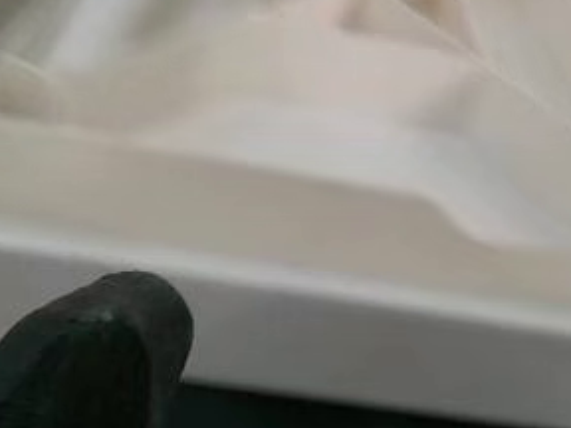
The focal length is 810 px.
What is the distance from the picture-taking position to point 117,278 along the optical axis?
0.10 m

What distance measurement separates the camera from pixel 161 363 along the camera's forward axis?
0.305 feet

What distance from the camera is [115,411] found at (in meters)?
0.08

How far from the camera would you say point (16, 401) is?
71 mm

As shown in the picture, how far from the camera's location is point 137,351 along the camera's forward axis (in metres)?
0.09
